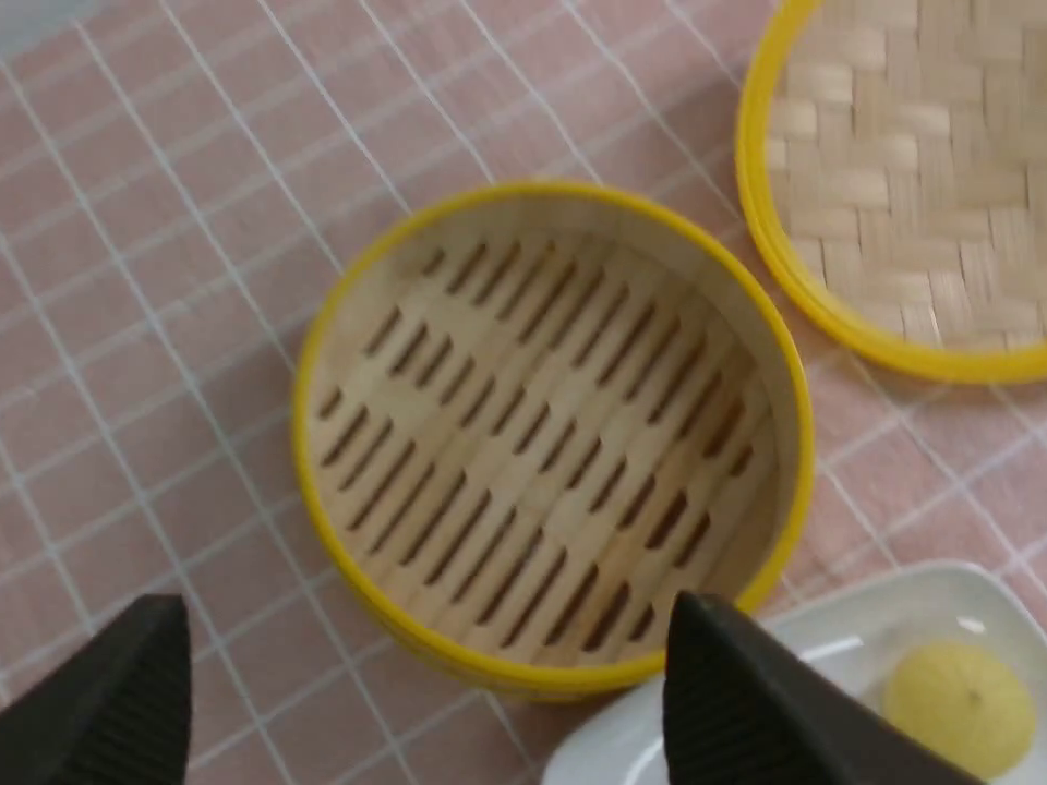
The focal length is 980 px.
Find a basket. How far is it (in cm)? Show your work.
Position in the image: (551, 407)
Edge pixels: (342, 572), (763, 293)
Apparent size = sqrt((763 - 342)**2 + (572 - 293)**2) = 505 px
True size ~ 21.9 cm
Depth = focal length * true size / apparent size = 980 * 21.9 / 505 = 42.5 cm
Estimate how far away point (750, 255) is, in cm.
50.1
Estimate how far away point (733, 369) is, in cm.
45.8
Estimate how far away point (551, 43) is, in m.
0.546
